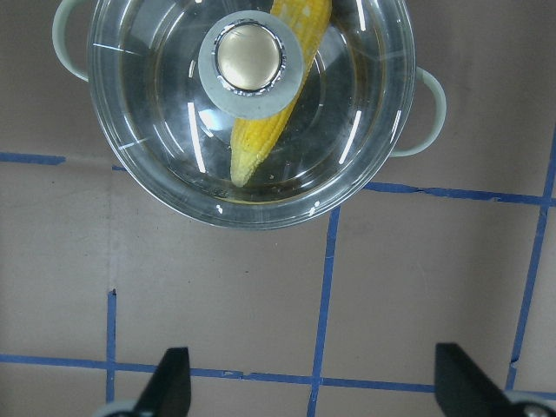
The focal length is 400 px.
Along the tool's pointing axis, how far past the tip is the lid at (188, 74)? A rough figure will do.
About 0.25 metres.
How far must the arm move sideways so the gripper is aligned with the lid at (188, 74)? A rough figure will do.
0.10 metres to the left.
How far forward must the end effector still travel before its fingertips draw level with the corn at (306, 16)? A rough figure will do.
About 0.19 metres.
